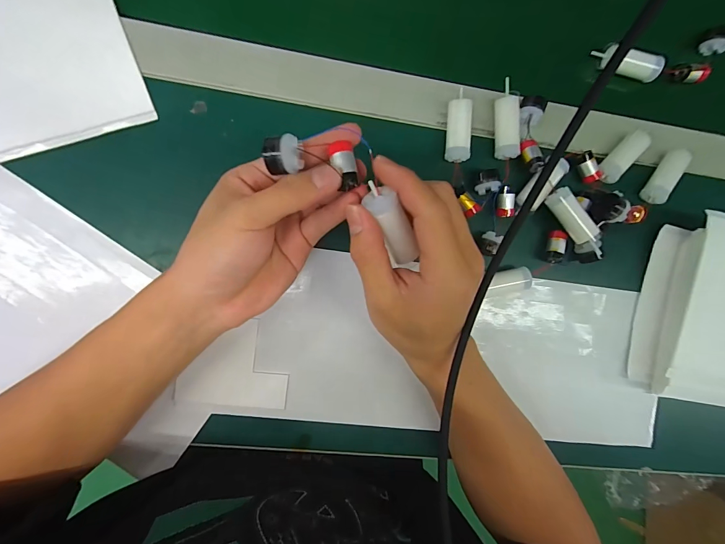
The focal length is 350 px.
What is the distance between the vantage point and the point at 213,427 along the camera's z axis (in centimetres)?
29.7

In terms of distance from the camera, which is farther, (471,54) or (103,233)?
(471,54)

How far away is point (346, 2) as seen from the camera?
1.759ft

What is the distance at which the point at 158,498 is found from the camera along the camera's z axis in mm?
242

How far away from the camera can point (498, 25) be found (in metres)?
0.477

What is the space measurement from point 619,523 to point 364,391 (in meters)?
1.405

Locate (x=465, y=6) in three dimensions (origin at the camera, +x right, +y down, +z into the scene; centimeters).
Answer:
(14.6, -37.7, 49.8)

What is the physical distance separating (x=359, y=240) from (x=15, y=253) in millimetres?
278

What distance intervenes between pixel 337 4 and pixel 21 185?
1.603 ft

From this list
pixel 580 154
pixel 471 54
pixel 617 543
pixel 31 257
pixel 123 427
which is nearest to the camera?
pixel 123 427

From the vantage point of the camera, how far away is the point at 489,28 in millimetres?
485

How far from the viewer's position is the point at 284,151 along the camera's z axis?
0.633ft

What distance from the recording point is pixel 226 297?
210 mm

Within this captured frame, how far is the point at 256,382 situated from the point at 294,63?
266 mm

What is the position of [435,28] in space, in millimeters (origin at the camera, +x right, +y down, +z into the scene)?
(110, -364, 524)

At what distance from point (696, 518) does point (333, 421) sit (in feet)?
4.530

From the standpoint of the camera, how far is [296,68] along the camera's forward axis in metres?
0.285

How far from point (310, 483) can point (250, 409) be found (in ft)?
0.258

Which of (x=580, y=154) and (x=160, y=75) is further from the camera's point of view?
(x=580, y=154)

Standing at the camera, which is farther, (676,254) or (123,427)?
(676,254)

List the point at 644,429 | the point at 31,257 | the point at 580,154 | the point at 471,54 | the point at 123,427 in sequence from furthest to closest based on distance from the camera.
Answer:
the point at 471,54, the point at 644,429, the point at 580,154, the point at 31,257, the point at 123,427

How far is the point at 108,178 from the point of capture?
28.0 centimetres

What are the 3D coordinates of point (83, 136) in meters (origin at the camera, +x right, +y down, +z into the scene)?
(-0.218, -0.106, 0.273)
